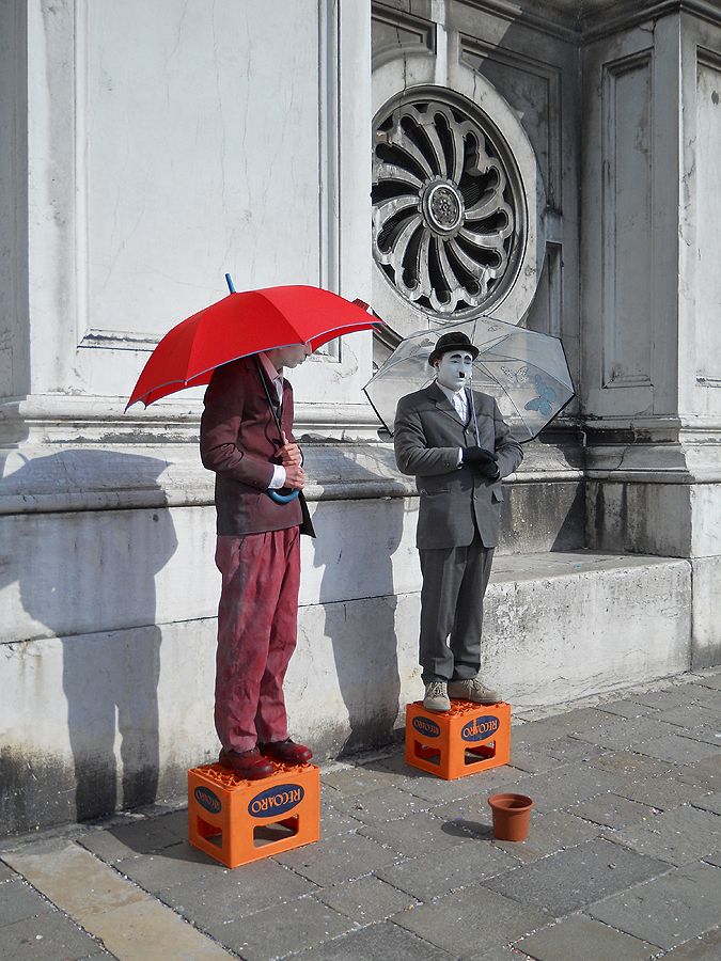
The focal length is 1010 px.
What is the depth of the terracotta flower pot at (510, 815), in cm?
374.4
